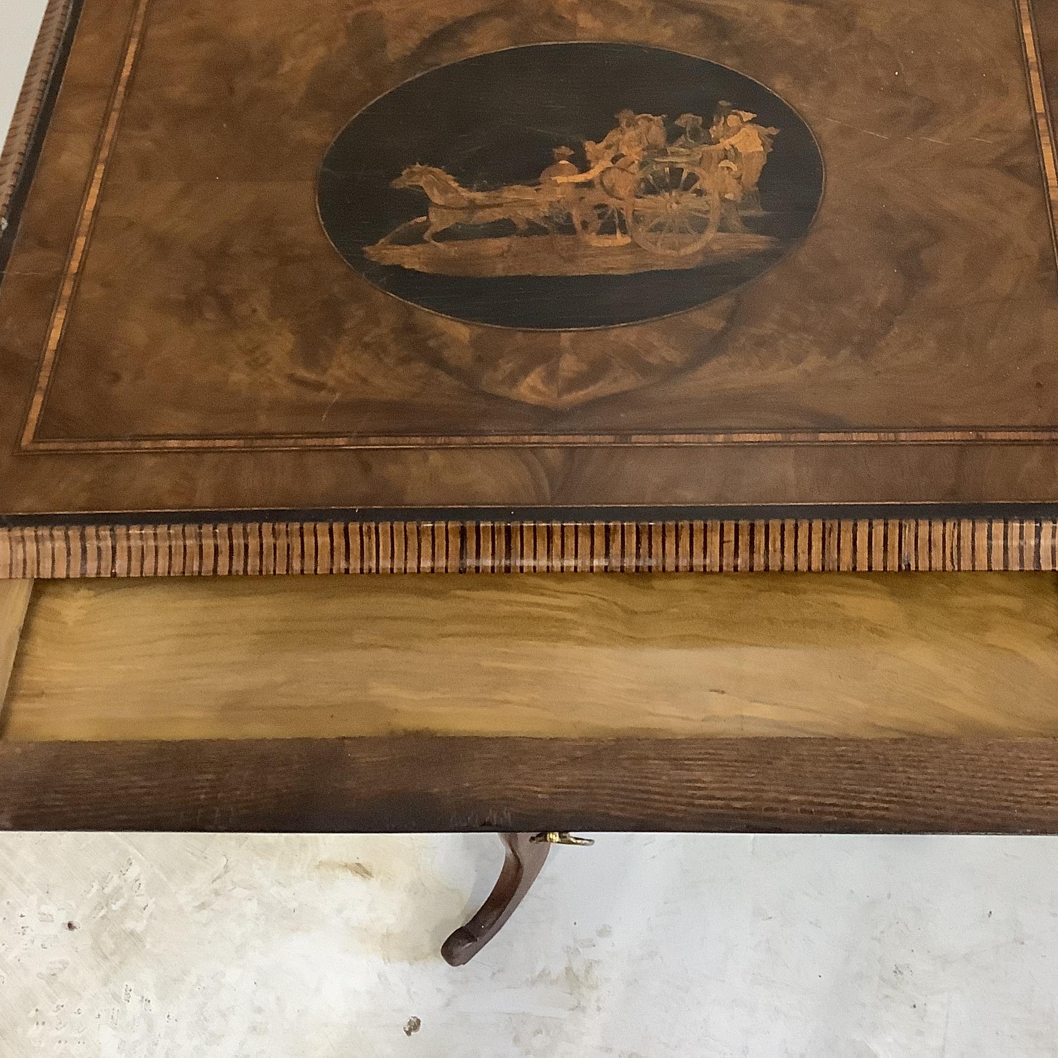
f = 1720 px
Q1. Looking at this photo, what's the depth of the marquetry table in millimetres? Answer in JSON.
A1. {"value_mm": 738}

